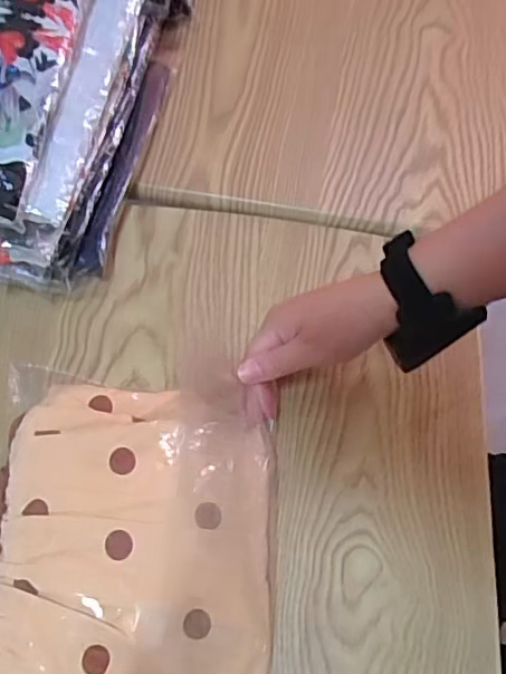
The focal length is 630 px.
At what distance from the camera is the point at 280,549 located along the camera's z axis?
1.508 feet

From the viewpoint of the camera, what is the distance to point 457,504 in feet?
1.61

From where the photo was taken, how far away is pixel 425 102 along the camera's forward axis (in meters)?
0.64

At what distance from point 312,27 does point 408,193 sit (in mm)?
220

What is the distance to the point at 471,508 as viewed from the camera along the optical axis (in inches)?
19.30

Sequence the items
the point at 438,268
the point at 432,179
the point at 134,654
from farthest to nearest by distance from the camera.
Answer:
the point at 432,179 → the point at 438,268 → the point at 134,654

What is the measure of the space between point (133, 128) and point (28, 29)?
13.6cm

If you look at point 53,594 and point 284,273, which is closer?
point 53,594

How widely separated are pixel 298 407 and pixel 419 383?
0.334ft

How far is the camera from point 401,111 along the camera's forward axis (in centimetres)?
64.1

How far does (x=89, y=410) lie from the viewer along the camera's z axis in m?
0.45

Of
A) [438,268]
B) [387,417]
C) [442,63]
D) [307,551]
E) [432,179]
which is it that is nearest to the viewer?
[438,268]

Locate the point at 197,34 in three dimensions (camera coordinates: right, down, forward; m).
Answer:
(-0.060, -0.294, 0.659)

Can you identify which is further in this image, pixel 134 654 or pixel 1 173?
pixel 1 173

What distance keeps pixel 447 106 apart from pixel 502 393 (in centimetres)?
83.4

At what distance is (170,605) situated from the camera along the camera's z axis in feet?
1.26

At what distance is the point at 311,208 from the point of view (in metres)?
0.59

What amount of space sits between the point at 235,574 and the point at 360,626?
0.11 metres

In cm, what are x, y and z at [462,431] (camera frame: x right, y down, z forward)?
(16.6, 8.0, 51.9)

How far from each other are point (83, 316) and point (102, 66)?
0.636ft

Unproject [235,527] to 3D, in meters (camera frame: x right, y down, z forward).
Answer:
(-0.013, 0.133, 0.420)

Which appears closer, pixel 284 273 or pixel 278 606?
pixel 278 606

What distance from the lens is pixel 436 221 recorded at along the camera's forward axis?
58.7 cm
